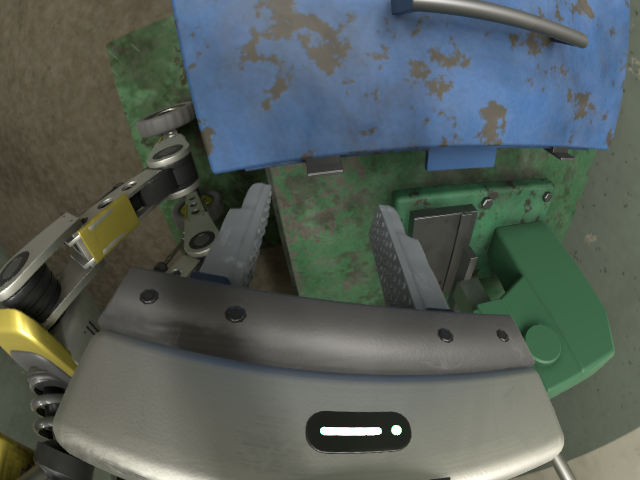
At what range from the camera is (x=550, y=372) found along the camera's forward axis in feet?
0.694

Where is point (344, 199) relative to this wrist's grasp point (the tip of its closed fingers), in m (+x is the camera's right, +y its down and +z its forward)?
(0.032, -0.040, 0.241)

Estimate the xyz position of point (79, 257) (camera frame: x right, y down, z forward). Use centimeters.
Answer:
(-42.3, 3.1, 38.2)

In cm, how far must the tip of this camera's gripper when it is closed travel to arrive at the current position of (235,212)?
5.2

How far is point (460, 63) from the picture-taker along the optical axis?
0.494ft

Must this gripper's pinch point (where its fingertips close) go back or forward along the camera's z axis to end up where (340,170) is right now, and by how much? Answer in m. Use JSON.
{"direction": "forward", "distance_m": 0.046}

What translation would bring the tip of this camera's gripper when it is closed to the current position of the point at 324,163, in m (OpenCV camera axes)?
(0.002, -0.041, 0.056)

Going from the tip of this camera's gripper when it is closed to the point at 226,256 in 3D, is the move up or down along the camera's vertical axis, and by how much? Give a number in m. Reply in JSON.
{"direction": "down", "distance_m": 0.021}

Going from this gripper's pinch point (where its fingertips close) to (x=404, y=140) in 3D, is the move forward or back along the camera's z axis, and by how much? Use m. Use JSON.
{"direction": "forward", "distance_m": 0.034}

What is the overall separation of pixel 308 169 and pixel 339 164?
0.023 m

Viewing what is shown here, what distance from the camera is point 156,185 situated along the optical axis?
0.483 metres

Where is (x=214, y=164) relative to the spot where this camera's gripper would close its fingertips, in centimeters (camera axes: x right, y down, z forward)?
(-7.4, -3.6, 3.3)

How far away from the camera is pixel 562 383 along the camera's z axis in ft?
0.651

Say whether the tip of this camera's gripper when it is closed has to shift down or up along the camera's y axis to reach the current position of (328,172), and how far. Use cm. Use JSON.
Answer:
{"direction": "up", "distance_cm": 3.2}

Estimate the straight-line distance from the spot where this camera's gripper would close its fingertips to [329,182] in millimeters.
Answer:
231

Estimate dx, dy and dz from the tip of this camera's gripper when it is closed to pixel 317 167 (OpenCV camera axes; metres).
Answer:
(-0.003, -0.037, 0.053)

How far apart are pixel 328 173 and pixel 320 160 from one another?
0.015m

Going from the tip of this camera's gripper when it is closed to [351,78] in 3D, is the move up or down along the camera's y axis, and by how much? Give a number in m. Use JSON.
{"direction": "up", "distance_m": 0.084}

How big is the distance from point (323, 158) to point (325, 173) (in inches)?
0.57

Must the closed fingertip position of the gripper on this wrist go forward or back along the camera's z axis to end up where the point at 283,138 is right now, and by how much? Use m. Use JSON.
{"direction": "forward", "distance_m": 0.027}
